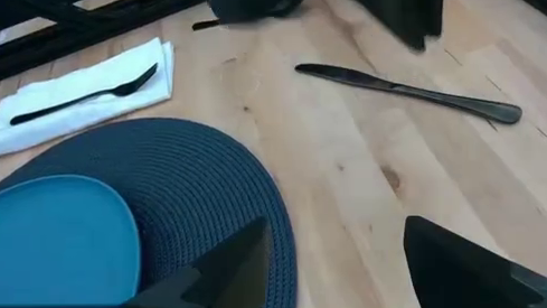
Input: Which lies at a shorter distance from the camera: the spot at (132, 40) or the spot at (394, 187)?
Output: the spot at (394, 187)
Input: I'd like the distance from the camera to the spot at (323, 64). Roughly is fine.
Output: about 40 centimetres
Input: In terms of distance to the camera, which is greater: the spot at (47, 82) or the spot at (326, 270)?
Output: the spot at (47, 82)
Input: What's the z-distance of the spot at (45, 201) from the camera? Roughly is fine.
Output: about 36 centimetres
Input: How far into the scene is the spot at (481, 48), counting from the camera? Roughly is fine.
Output: about 35 centimetres
